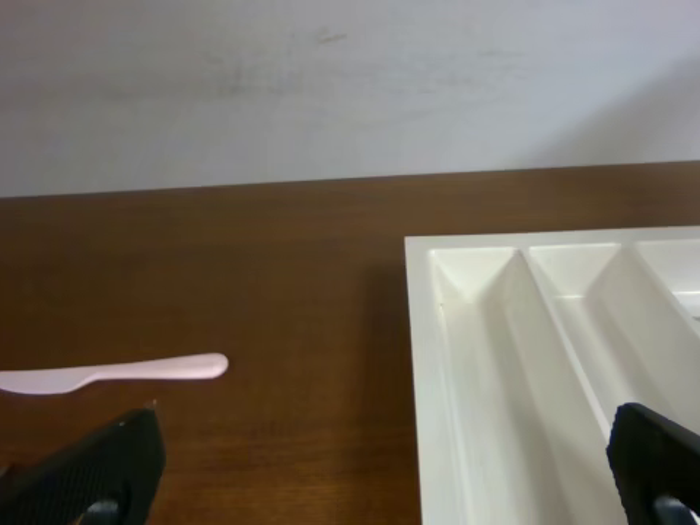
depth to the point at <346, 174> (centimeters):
61.8
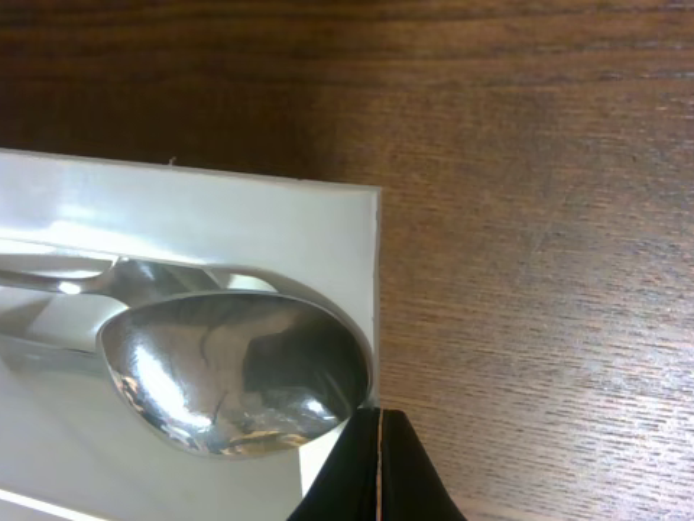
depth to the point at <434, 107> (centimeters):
11.4
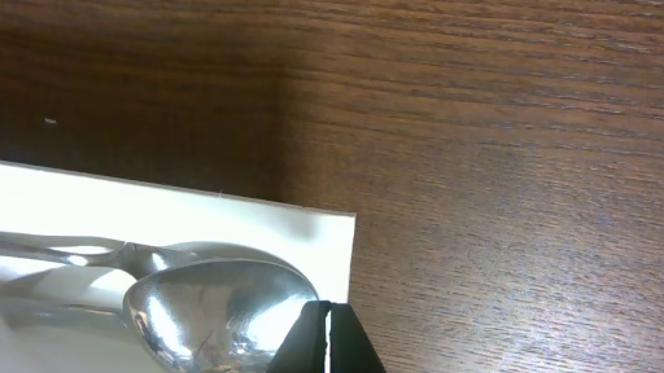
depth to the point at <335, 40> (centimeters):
14.5
